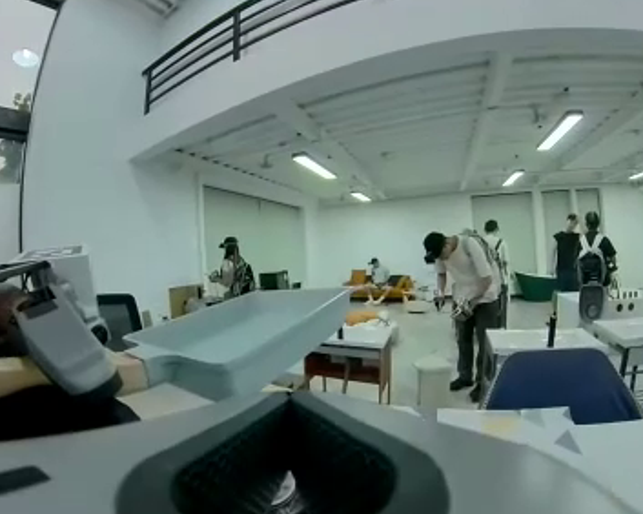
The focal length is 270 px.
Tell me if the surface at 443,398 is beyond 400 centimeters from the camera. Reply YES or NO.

NO

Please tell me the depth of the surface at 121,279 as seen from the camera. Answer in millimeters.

2650 millimeters

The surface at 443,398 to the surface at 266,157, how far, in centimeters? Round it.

319 centimeters

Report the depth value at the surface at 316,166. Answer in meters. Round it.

3.47 meters

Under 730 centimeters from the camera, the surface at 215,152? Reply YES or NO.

YES

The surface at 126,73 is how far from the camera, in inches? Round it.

100 inches

